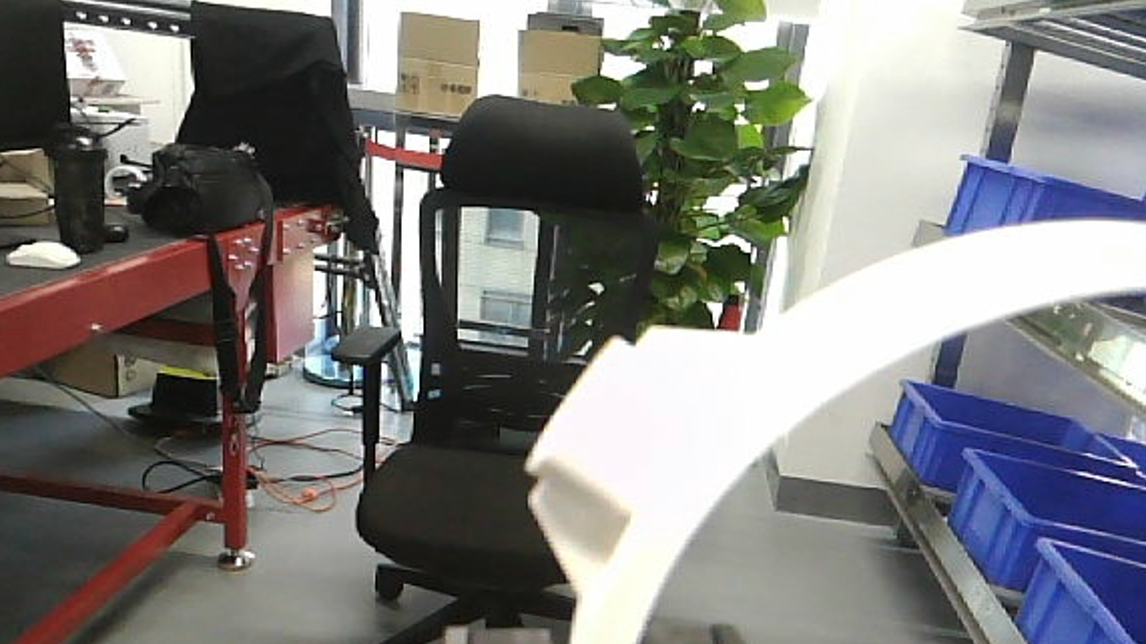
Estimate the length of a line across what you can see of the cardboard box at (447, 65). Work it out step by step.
Real span ~ 23.0 cm
Edge pixels: (401, 62), (479, 68)
Span in the image = sqrt((479 - 401)**2 + (68 - 62)**2) = 78 px
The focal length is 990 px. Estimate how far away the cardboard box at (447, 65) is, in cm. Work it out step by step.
Depth = focal length * real span / span in the image = 990 * 23.0 / 78 = 291.9 cm
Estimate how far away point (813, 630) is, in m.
2.189
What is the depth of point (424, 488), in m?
1.782
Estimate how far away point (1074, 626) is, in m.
1.435
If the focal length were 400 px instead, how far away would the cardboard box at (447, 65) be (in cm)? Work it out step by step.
Depth = focal length * real span / span in the image = 400 * 23.0 / 78 = 117.9 cm
